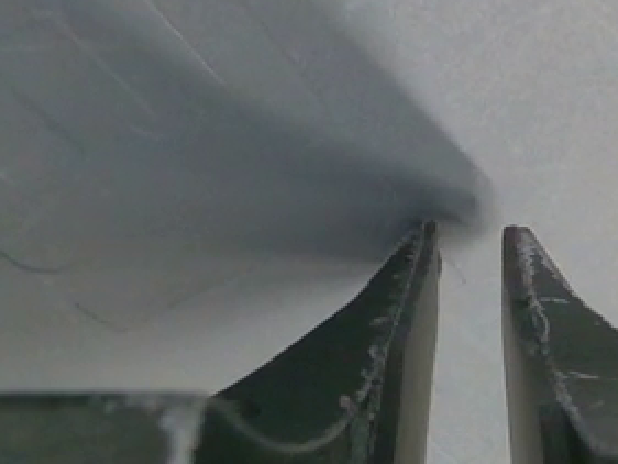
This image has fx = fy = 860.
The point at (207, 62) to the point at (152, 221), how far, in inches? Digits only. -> 1.1
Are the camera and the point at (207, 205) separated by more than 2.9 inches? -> yes
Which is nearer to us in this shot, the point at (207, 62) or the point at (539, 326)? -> point at (539, 326)
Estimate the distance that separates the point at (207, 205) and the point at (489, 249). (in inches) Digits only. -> 2.4
